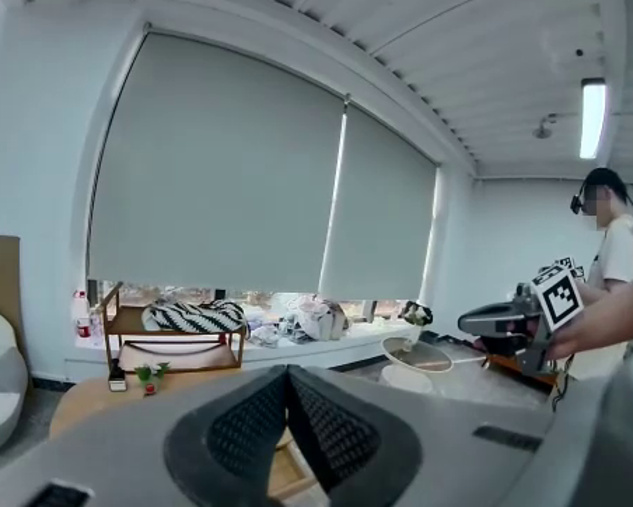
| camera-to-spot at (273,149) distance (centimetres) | 145 |
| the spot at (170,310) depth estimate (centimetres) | 85 |
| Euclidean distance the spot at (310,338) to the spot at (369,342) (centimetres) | 75 |
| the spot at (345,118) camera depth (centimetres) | 177 |
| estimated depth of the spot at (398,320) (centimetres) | 260 |
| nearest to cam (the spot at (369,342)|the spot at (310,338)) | spot at (310,338) |
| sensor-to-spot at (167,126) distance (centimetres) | 104 |
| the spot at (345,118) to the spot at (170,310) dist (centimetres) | 201 |
